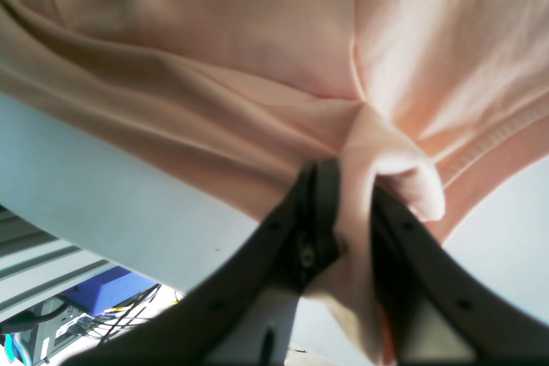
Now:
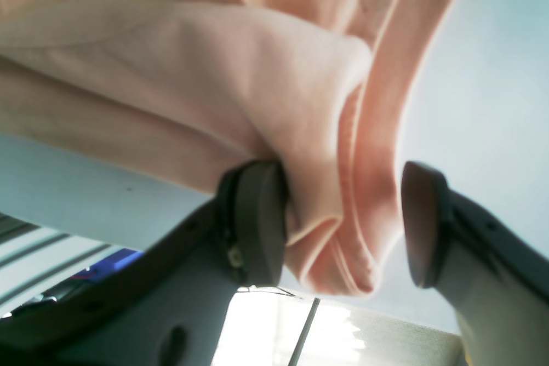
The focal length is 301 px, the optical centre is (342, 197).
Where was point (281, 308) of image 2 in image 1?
hidden
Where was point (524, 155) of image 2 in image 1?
[529, 292]
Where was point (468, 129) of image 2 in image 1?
[496, 266]
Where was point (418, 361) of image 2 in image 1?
out of view
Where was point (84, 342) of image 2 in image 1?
on the gripper
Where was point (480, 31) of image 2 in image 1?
[518, 207]
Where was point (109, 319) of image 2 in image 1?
on the gripper
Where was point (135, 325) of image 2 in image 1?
on the gripper
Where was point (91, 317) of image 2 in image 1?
on the gripper
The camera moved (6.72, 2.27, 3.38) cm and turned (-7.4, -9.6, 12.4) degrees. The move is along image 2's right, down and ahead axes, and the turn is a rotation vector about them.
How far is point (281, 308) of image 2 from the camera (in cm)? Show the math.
In image 1: hidden, so can't triangulate
Depth ≈ 108.8 cm
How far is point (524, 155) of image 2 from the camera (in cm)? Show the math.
In image 1: (529, 292)
Lens distortion: small
Without the rotation = (529, 292) rotated by (7.4, 9.6, -12.4) degrees = (616, 209)
Parallax in x = 616 - 524 = 92 px
Pixels from centre = 616 - 342 = 274 px
Depth = (focal length × move right - pixels from centre × move ahead) / parallax = (301 × 6.72 - 274 × 3.38) / 92 = (2022.72 - 926.12) / 92 = 1096.6 / 92 = 11.9 cm
